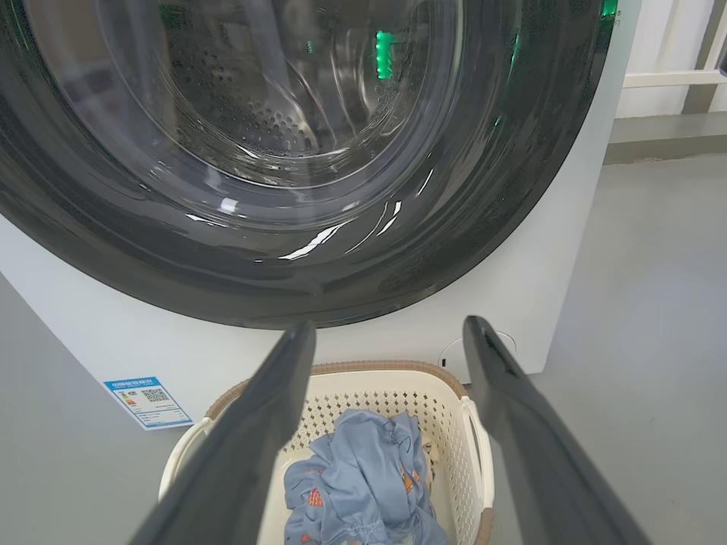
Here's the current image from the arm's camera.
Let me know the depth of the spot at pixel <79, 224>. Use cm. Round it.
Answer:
32 cm
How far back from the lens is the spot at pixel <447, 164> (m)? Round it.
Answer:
0.30 m
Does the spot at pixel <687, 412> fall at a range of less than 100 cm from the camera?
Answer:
Yes
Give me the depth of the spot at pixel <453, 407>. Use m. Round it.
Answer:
0.40 m
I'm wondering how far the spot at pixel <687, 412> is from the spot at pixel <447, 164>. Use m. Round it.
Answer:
0.49 m
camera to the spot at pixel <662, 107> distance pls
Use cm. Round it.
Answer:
125 cm
